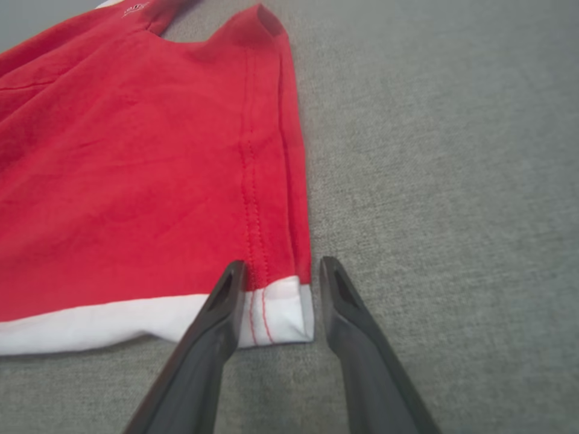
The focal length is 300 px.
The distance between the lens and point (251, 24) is 0.163 m.
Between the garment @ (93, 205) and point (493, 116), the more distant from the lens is the garment @ (93, 205).
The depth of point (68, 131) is 0.172 m.
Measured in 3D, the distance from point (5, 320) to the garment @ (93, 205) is 0.066 m.
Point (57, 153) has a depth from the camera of 0.164 m.
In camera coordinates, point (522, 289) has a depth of 0.079 m.
